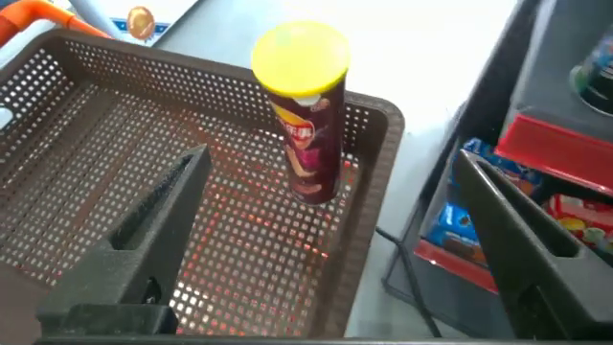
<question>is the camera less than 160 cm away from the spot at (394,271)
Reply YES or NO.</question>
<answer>YES</answer>
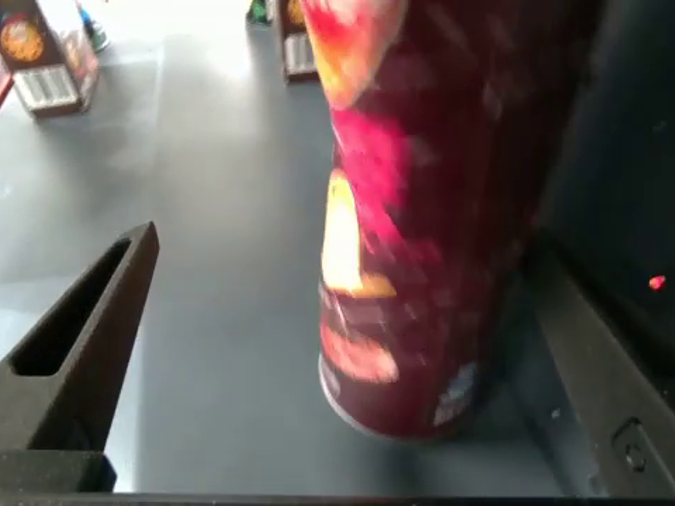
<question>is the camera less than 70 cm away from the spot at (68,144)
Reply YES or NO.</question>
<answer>YES</answer>
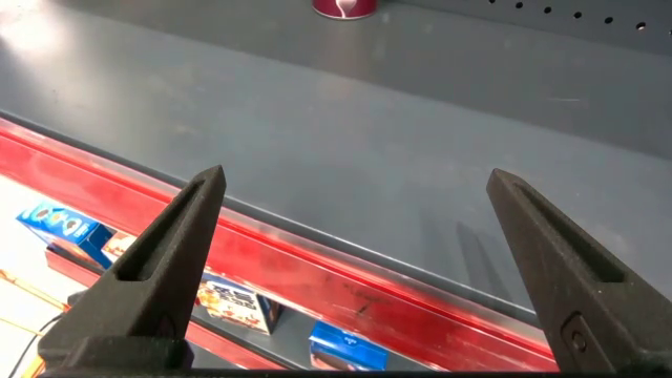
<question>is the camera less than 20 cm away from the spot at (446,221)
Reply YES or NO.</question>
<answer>YES</answer>
